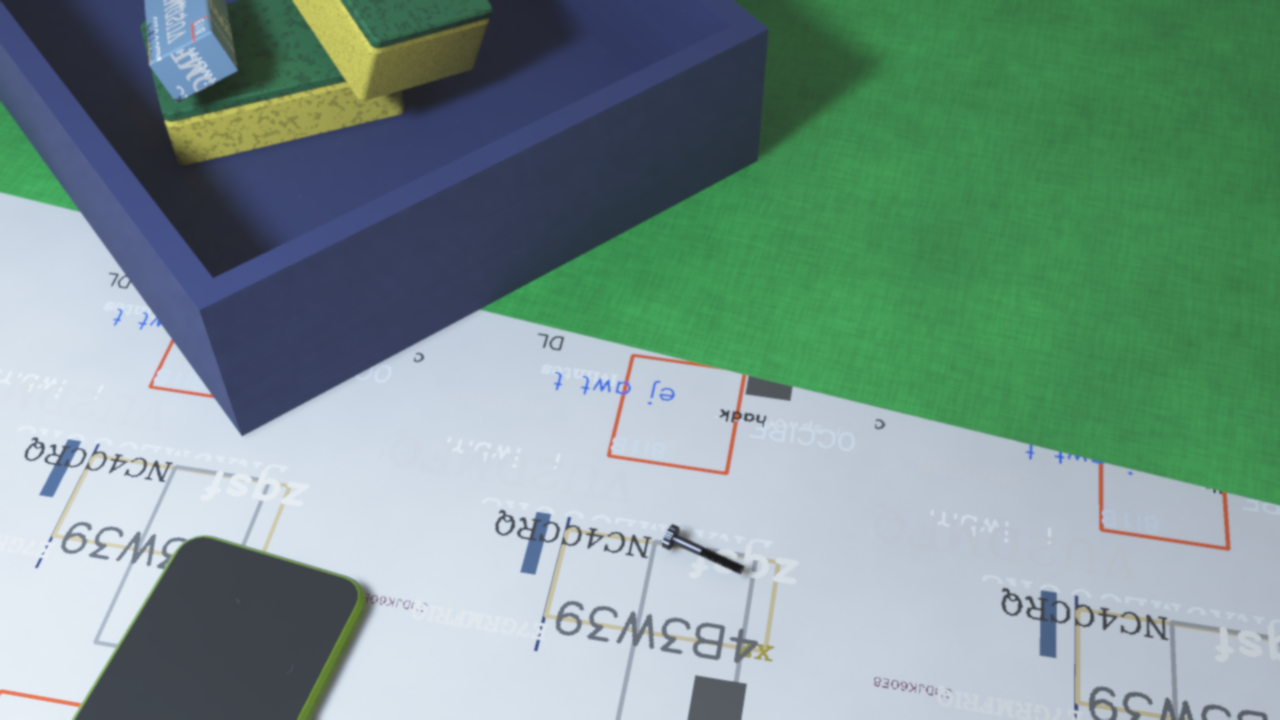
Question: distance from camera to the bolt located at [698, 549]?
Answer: The image puts the bolt located at [698, 549] at a depth of 0.560 metres.

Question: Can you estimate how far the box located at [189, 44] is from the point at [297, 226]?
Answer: The distance from the point at [297, 226] to the box located at [189, 44] is 0.088 metres.

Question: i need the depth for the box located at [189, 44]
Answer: The box located at [189, 44] lies at roughly 0.634 metres from the camera.

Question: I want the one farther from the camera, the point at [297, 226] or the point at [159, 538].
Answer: As for the point at [297, 226] and the point at [159, 538], the farther away is the point at [297, 226].

